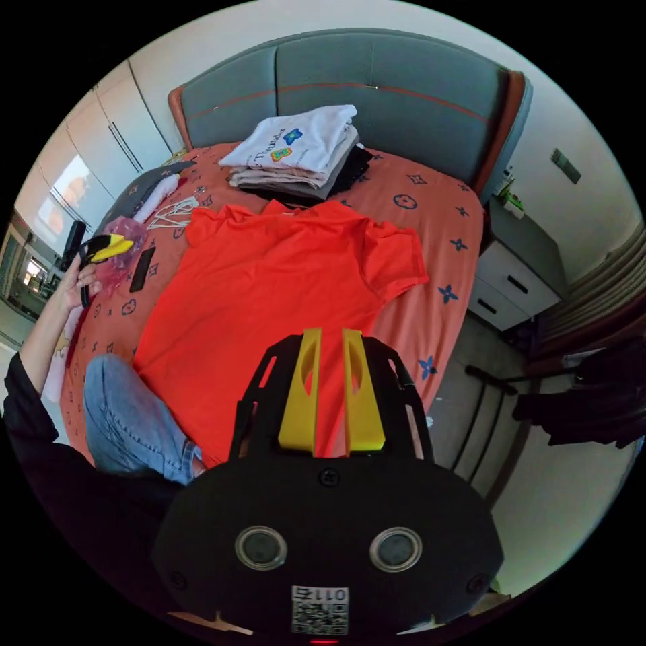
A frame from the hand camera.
**Question:** What's the distance between the surface at (317, 225) and the surface at (376, 411)? A rough figure will do.
**Answer:** 42 cm

**Question:** Roughly how far is the surface at (456, 410) from the surface at (200, 389) in the actual scene? A rough figure will do.
**Answer:** 104 cm

**Question:** The surface at (194, 275) is how far from the surface at (179, 260)? A rough figure will do.
**Answer:** Close to 11 cm.

**Question:** How far into the scene is the surface at (200, 389), counting from the camera? A rough figure will do.
**Answer:** Around 31 cm.

**Question:** So how far away from us is the surface at (179, 260) in this picture? A rough figure will do.
**Answer:** Roughly 43 cm.

**Question:** Which of these is closer to the viewer: the surface at (229, 359) or the surface at (376, 411)?
**Answer:** The surface at (376, 411) is nearer the lens.

